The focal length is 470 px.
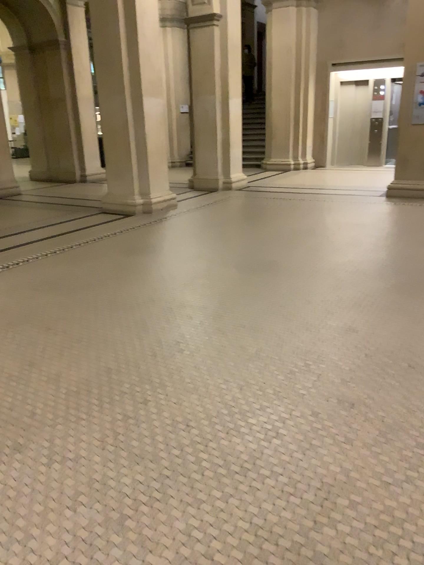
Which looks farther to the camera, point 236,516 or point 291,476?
point 291,476

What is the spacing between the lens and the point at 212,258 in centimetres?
485

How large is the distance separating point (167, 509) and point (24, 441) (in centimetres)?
81

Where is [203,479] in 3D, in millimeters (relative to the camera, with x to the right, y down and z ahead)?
(-32, 817, 1894)

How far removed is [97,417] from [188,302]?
5.07 ft

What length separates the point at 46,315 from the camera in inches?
141

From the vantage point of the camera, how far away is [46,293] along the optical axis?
4.03 metres

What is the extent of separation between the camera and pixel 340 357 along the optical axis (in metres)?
2.80

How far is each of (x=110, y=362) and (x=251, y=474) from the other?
125 cm

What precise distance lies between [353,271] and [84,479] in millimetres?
3101

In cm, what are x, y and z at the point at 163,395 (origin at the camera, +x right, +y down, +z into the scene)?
(-25, 63, 249)

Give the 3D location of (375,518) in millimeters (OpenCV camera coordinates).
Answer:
(589, 868, 1683)

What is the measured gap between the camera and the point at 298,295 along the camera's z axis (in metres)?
3.77

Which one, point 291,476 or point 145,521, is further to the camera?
point 291,476

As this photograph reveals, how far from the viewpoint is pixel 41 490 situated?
1.87 metres

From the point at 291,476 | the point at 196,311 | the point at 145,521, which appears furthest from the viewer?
the point at 196,311

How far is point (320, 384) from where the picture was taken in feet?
8.29

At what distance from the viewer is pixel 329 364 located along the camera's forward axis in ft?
8.95

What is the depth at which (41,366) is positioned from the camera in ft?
9.25

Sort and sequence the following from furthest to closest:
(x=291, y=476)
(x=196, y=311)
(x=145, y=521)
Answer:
(x=196, y=311) > (x=291, y=476) > (x=145, y=521)

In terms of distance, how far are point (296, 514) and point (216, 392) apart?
34.0 inches

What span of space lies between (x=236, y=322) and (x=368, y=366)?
992mm

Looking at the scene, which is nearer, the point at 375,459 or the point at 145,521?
the point at 145,521
